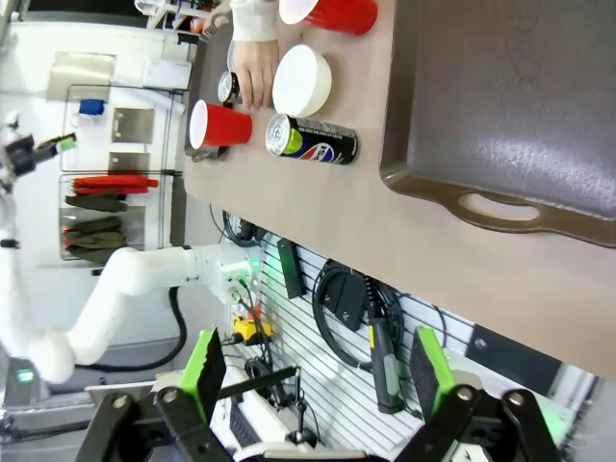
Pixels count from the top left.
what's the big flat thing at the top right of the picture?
a dark brown tray with a handle
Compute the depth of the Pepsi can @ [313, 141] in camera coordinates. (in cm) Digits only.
40.6
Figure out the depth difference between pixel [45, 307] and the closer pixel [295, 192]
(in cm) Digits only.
284.8
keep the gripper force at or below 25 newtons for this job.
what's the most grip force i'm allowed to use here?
you can use up to 25 newtons.
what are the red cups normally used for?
holding drinks
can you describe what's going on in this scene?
a tabletop holds a large tray, red cups, a white bowl and a pepsi can, with someone's hand resting near them. a white robot arm is off to the left, and black and green gripper fingers show at the bottom. there are cables and other gear below the table edge.
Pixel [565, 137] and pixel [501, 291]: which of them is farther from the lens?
pixel [501, 291]
